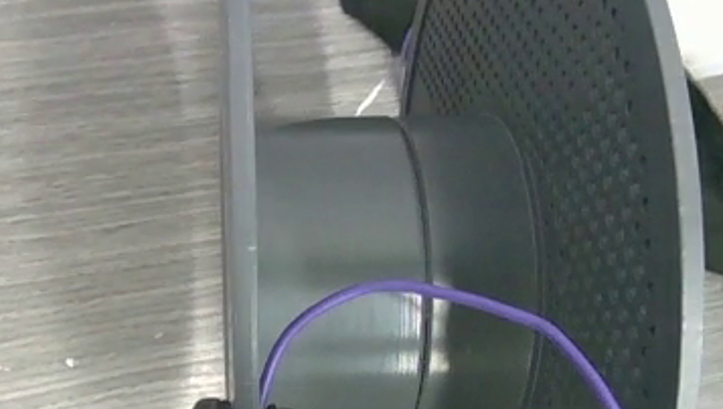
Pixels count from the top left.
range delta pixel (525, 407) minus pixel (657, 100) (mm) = 35
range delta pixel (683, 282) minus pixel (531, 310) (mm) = -42
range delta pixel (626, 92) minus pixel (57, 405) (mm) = -162
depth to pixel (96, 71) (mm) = 337
